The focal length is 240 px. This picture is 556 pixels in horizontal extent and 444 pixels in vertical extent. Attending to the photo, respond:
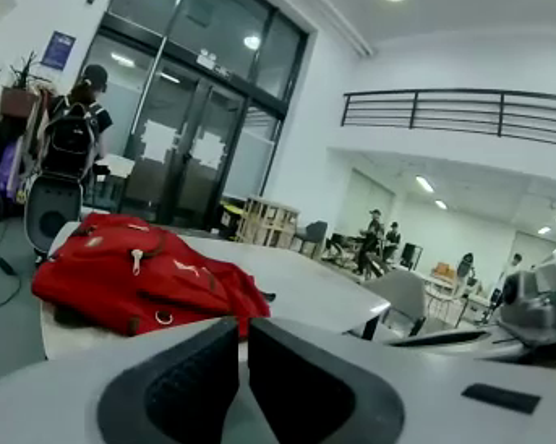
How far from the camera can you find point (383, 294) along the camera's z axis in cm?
150.3

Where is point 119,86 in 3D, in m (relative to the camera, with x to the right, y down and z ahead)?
(-2.069, -1.795, 2.529)

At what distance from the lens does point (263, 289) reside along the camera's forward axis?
0.734 m

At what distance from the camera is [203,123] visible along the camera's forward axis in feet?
11.549

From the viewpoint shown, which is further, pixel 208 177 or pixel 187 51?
pixel 208 177

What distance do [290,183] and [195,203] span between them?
72.36 inches

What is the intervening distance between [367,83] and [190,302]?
567.3cm

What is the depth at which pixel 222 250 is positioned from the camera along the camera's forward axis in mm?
974

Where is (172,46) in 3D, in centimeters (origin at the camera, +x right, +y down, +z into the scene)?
(-143.4, -250.6, 275.3)

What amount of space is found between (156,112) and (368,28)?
4.786m

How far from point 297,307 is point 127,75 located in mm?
3534

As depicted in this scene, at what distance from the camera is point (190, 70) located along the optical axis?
3097 mm

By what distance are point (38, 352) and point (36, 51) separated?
9.863ft

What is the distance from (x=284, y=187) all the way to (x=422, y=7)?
4.341m

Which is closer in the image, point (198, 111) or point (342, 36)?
point (198, 111)

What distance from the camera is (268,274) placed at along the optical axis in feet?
2.884

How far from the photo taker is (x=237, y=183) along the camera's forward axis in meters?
4.308

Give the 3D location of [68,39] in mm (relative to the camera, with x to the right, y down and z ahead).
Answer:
(-2307, -2062, 1709)

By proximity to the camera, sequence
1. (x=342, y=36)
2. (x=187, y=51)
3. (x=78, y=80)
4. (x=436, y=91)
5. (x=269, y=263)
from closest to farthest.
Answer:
(x=269, y=263) → (x=78, y=80) → (x=187, y=51) → (x=436, y=91) → (x=342, y=36)

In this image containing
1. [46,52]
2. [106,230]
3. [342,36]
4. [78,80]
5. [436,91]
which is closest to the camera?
[106,230]

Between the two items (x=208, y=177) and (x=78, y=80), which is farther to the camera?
(x=208, y=177)

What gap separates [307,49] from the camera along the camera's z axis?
4.264 metres

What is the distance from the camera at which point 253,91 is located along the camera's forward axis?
386.2 centimetres
